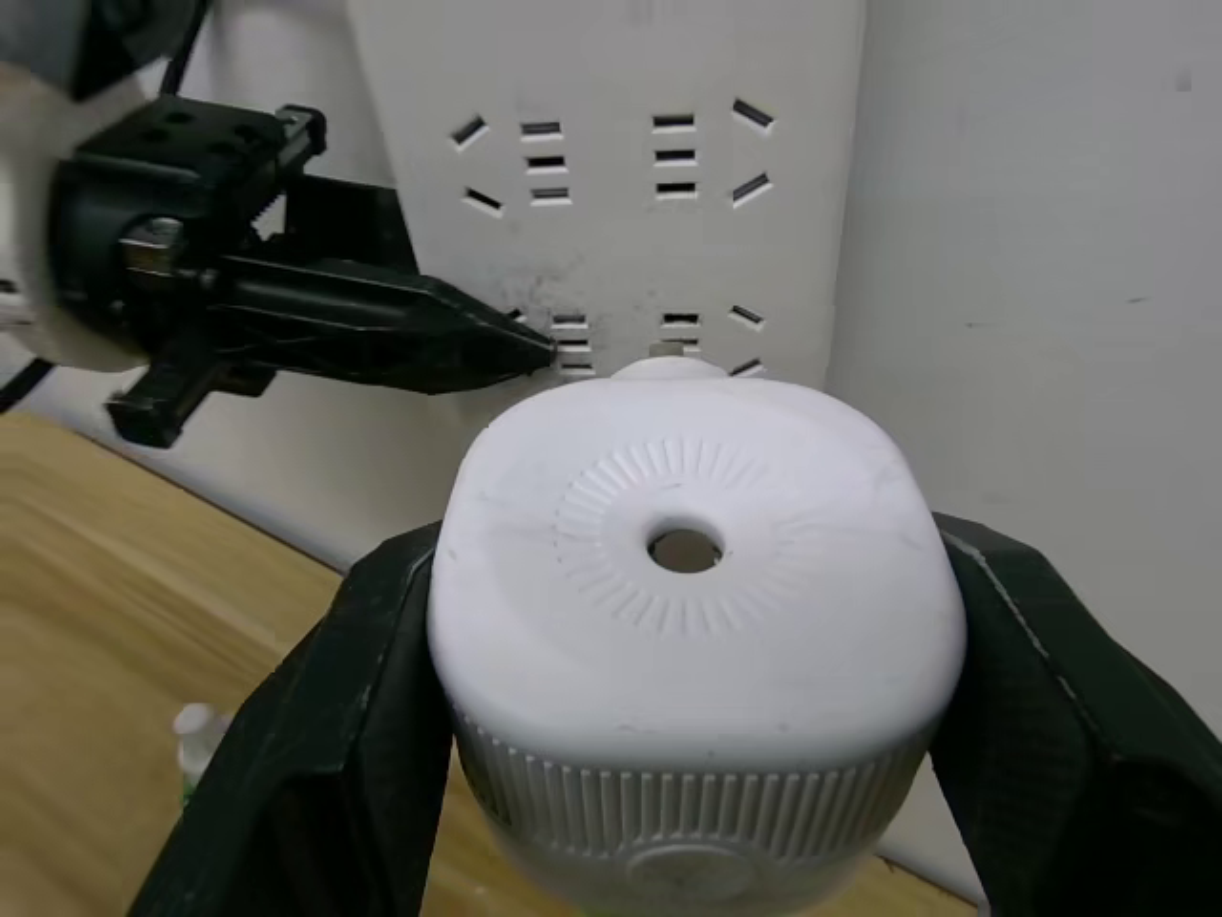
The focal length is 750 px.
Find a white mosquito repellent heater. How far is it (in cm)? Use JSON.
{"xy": [697, 612], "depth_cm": 7.1}
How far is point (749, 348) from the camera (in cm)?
17.6
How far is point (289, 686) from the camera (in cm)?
6.4
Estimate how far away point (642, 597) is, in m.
0.072
